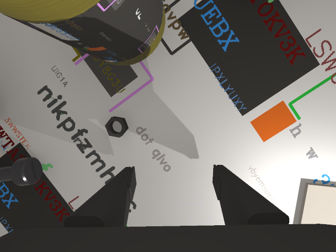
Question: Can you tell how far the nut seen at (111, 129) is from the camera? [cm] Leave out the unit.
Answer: 14.1

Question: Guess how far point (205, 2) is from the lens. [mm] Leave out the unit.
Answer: 129

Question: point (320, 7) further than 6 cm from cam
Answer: yep

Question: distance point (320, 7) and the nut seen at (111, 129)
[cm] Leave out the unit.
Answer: 15.3

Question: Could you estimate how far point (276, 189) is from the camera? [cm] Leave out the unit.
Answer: 14.1

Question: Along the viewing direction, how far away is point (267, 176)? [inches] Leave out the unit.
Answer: 5.5

